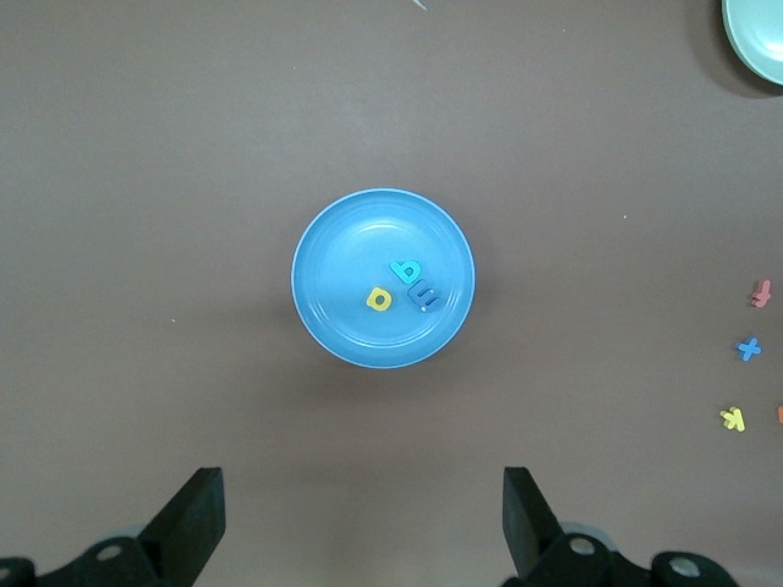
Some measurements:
How much lateral travel brings the tool tip in line with the blue plate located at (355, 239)?
left 3.4 cm
Tell me the along-axis distance from the gripper's tips to the blue plate.
around 36.7 cm
Q: Based on the wrist camera image, which vertical direction must the end effector shift to point directly at the blue plate?
up
